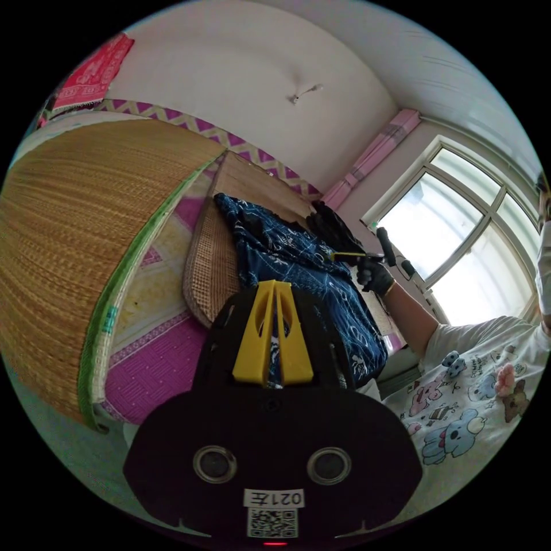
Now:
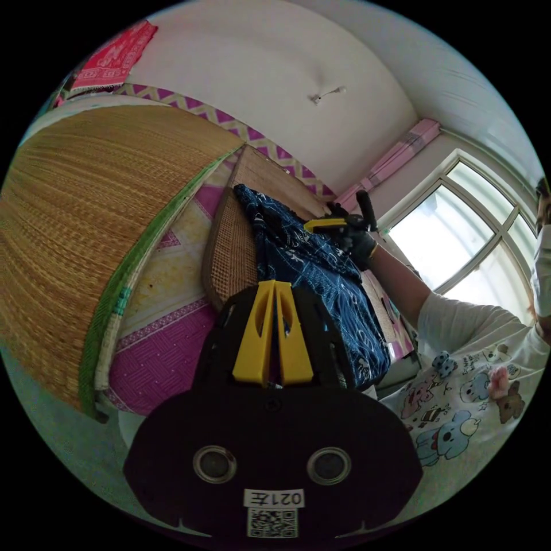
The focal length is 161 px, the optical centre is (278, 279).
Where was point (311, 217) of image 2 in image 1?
[296, 218]
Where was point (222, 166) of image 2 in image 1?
[202, 176]
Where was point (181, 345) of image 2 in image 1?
[167, 357]
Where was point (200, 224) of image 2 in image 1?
[181, 237]
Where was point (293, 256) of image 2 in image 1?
[276, 260]
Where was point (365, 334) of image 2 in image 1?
[357, 330]
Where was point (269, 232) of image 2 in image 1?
[250, 239]
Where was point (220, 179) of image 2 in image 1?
[200, 190]
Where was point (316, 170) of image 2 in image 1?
[299, 170]
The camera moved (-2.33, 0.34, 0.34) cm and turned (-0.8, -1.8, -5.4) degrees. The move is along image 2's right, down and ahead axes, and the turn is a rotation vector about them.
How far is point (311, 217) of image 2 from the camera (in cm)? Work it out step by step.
Same point in image 1: (296, 218)
Lens distortion: small
Without the rotation = (296, 218) rotated by (0.8, 1.8, 5.4) degrees = (307, 217)
Shift in x = 307 − 311 = -4 px, too small to triangulate
Depth ≈ 84.9 cm
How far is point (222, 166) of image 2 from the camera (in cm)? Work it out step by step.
Same point in image 1: (202, 176)
Lens distortion: too large to triangulate
Depth ≈ 50.8 cm
